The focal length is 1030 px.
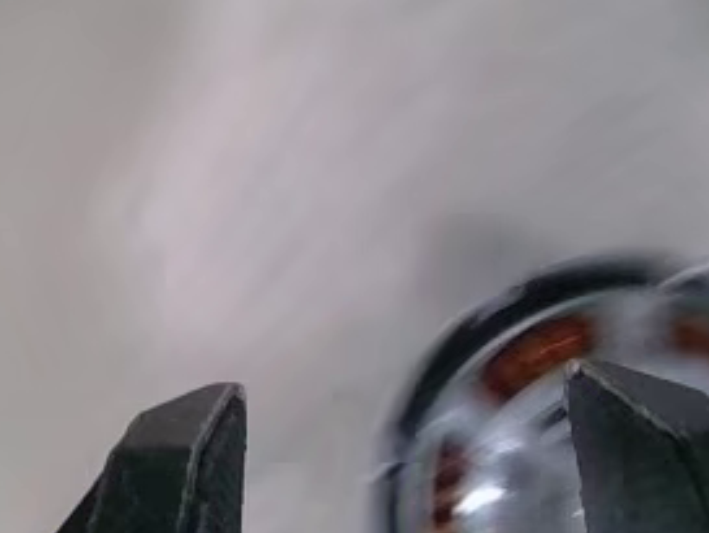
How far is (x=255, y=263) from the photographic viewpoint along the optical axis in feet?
0.673

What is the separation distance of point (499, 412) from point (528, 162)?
5.7 cm

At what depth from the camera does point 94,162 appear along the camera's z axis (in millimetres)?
213

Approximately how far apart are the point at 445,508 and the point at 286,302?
0.052 meters

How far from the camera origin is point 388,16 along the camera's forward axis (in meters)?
0.226

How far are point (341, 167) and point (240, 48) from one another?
36 millimetres

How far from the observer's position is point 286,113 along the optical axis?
0.218m

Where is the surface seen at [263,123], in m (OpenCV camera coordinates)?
(-0.019, -0.030, 0.217)

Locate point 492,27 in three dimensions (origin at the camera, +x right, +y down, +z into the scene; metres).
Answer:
(0.029, -0.051, 0.225)

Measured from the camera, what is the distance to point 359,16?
226 millimetres

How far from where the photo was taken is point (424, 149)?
21.4 centimetres

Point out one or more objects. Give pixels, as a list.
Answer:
- housing [536,526]

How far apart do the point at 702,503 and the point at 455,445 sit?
11.3cm

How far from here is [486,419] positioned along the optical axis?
0.182m

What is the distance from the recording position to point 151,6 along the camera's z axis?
0.745ft
